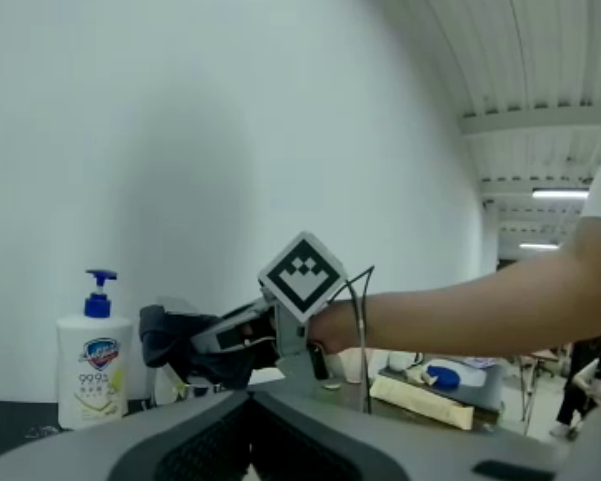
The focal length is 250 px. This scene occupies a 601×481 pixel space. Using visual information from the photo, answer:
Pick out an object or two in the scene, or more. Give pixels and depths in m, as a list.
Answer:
- bunched cloth [163,333]: 0.235 m

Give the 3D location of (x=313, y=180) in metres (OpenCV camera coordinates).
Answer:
(0.033, -0.142, 0.600)

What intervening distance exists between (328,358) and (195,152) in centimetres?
36.9

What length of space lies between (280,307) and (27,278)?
0.33 m

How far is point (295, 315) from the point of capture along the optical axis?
0.23 m

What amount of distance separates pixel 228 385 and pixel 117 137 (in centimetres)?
37.4

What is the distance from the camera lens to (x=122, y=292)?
0.30 metres

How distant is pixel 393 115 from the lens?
3.227 feet

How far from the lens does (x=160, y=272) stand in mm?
341

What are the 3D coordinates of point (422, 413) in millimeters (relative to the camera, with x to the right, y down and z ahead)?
(255, 330, 424)

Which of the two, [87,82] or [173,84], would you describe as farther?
[173,84]

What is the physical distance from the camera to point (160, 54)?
0.33 meters

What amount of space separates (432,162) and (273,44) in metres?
1.13

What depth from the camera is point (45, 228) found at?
0.22 metres

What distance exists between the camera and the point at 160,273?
0.34 metres

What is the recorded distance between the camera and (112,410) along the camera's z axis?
204 mm

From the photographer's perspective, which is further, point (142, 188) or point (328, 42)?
point (328, 42)

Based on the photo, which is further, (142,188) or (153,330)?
(142,188)
